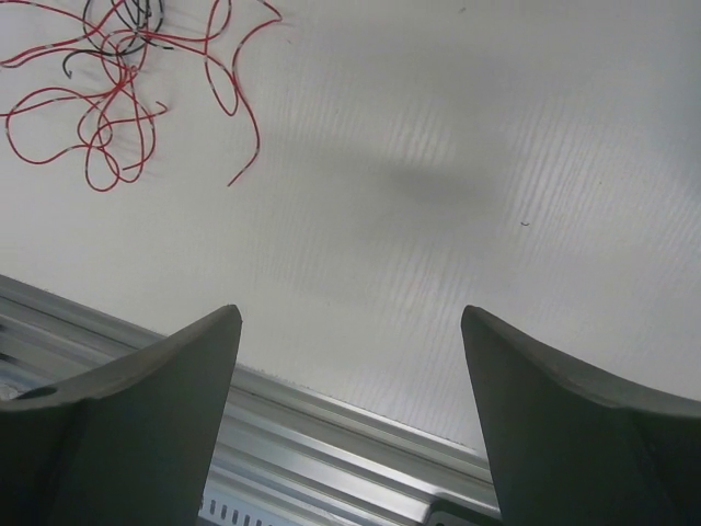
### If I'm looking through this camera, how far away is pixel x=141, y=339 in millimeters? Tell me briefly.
The depth is 340 millimeters.

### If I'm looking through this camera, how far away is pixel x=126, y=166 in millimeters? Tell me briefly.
The depth is 300 millimeters.

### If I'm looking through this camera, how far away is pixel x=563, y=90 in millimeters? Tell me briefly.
The depth is 227 millimeters.

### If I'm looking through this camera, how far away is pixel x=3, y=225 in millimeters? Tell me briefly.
The depth is 338 millimeters.

